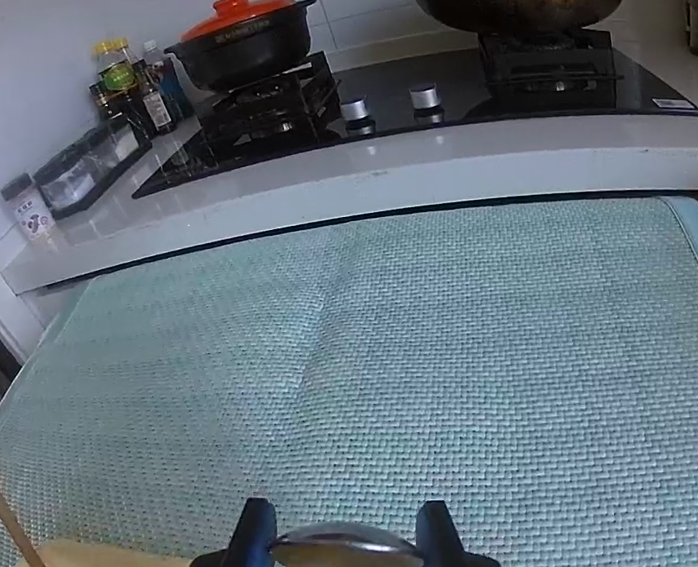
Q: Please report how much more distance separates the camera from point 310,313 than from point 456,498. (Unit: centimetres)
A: about 17.9 cm
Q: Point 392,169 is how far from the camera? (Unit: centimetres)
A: about 49.6 cm
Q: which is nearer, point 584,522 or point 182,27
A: point 584,522
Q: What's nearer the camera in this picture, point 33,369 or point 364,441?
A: point 364,441
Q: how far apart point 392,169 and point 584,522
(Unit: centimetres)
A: about 37.0 cm
